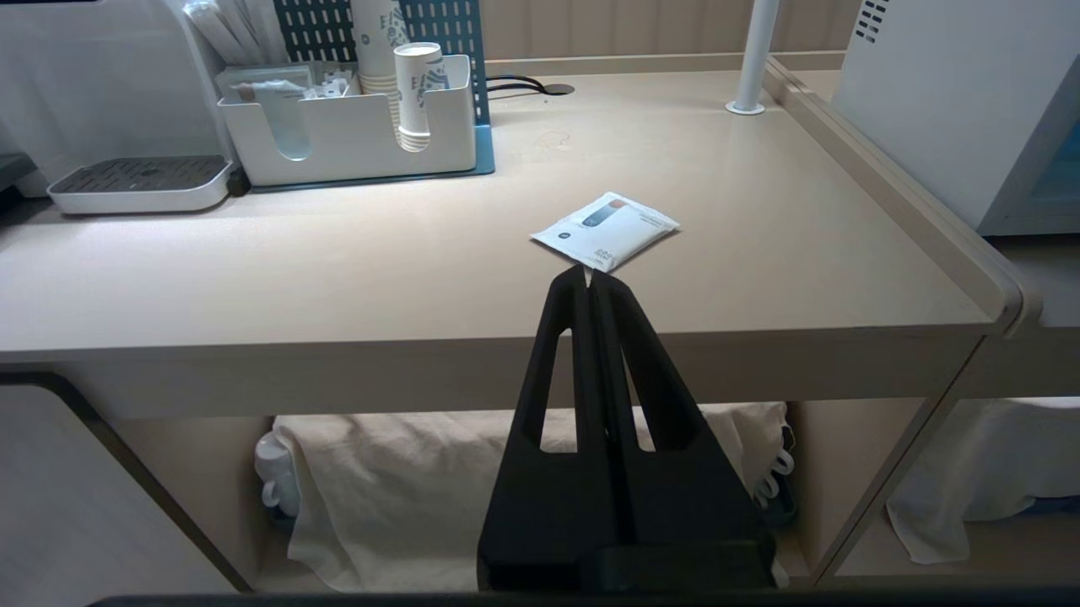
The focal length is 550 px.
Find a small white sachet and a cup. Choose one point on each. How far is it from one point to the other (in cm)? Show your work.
Small white sachet: at (617, 226), depth ≈ 56.7 cm
Cup: at (418, 57), depth ≈ 60.4 cm
Difference in the image plane ≈ 28.8 cm
Depth difference = 60.4 - 56.7 = 3.7 cm
Total distance = sqrt(difference in the image plane^2 + depth difference^2) = sqrt(28.8^2 + 3.7^2) = 29.0 cm
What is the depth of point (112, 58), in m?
0.61
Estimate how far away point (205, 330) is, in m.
0.47
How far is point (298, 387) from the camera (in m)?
0.49
